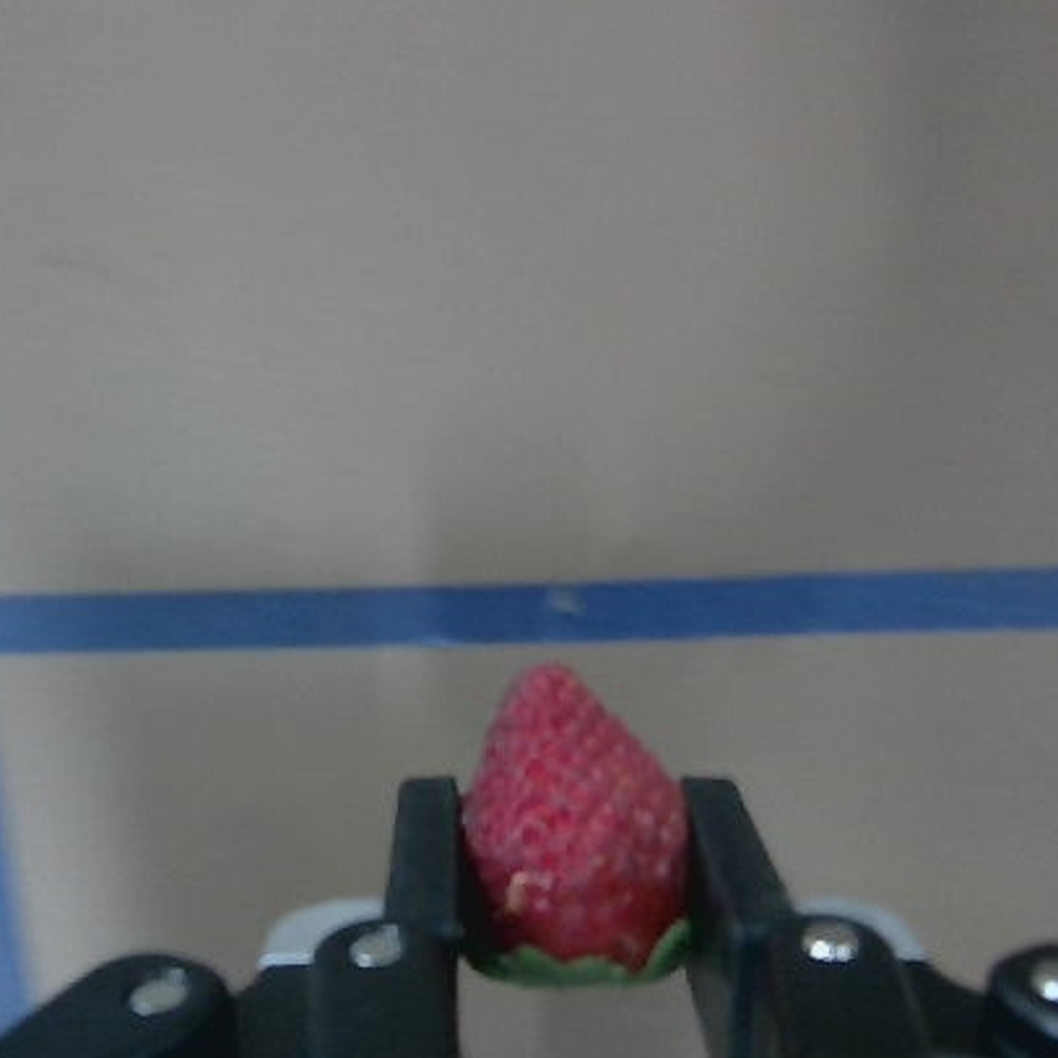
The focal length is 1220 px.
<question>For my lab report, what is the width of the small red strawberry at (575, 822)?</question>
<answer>2.6 cm</answer>
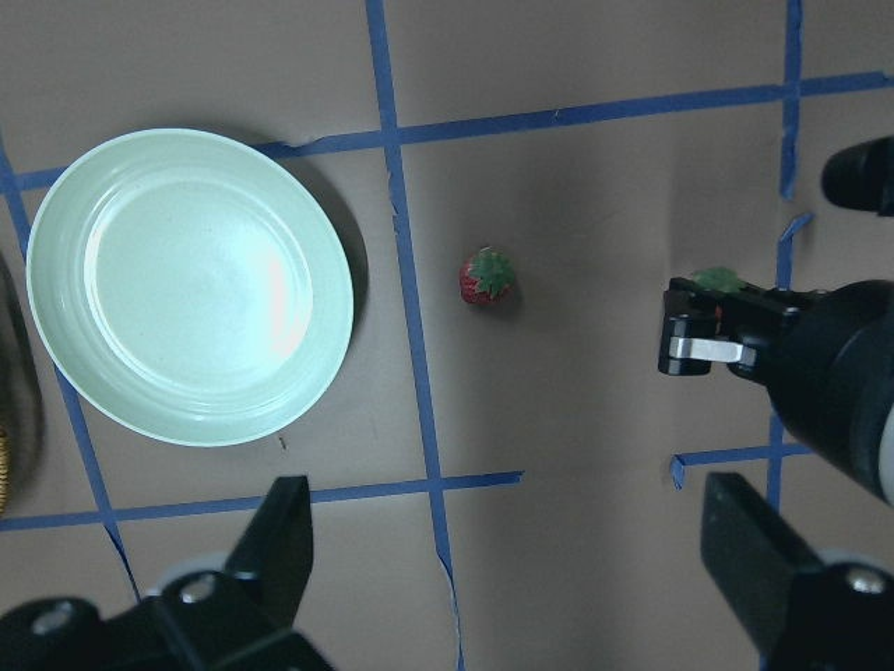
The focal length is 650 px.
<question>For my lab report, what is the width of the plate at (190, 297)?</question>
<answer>19.5 cm</answer>
